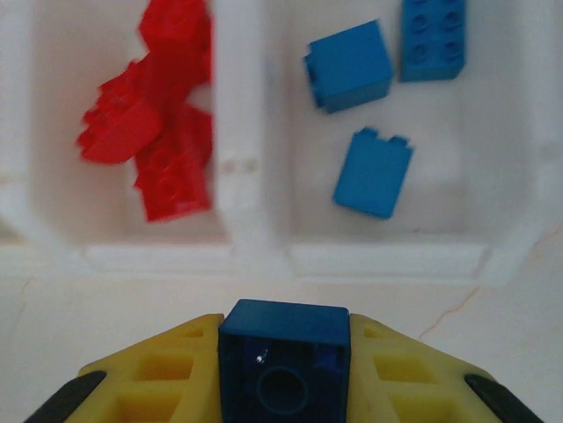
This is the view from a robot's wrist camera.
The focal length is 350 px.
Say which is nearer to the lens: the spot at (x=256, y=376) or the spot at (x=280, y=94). spot at (x=256, y=376)
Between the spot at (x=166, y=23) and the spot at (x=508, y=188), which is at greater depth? spot at (x=166, y=23)
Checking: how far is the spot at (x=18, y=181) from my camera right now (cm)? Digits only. 17.0
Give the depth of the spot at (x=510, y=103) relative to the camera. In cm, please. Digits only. 13.6
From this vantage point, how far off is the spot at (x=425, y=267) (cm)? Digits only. 16.4
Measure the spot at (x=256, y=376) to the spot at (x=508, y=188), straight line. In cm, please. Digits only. 12.4
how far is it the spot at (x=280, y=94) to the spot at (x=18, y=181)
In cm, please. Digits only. 13.8
